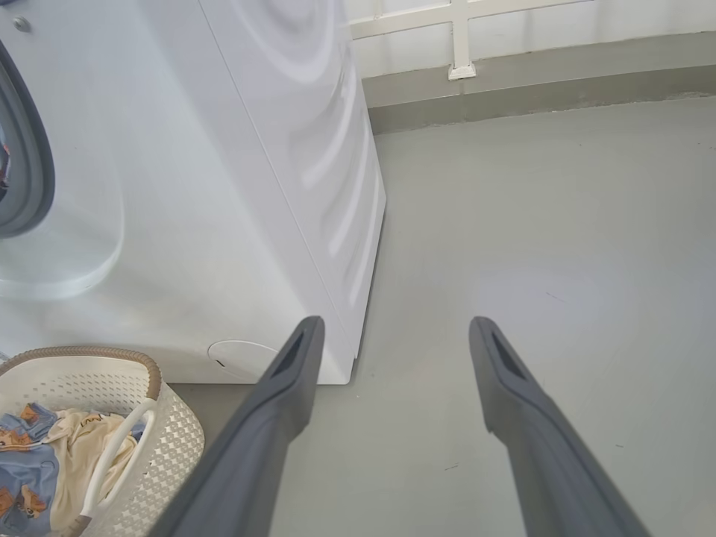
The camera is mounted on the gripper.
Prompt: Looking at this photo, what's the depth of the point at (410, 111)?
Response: Around 869 millimeters.

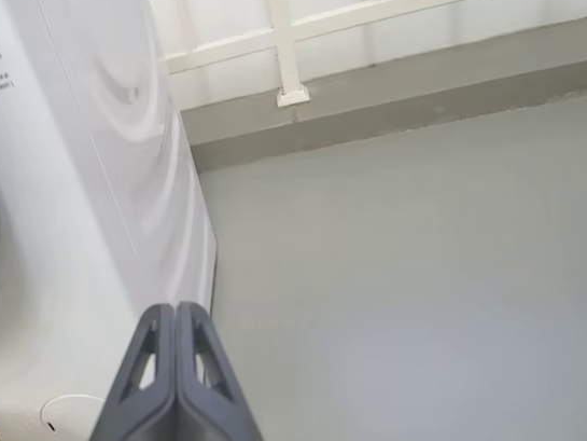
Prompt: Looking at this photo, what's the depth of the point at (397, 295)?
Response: Around 738 millimeters.

